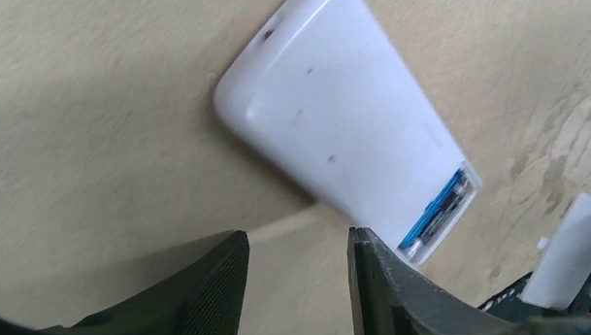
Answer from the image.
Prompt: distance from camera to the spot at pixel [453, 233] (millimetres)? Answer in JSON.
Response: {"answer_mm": 224}

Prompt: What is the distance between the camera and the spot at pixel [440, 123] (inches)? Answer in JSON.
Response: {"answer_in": 6.2}

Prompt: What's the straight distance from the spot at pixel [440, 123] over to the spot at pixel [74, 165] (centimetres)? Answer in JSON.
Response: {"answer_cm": 12.4}

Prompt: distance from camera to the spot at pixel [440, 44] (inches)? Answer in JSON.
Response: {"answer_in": 6.5}

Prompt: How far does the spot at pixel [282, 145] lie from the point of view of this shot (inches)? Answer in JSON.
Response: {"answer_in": 4.9}

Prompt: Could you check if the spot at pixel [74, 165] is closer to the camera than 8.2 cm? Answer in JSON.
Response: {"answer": false}

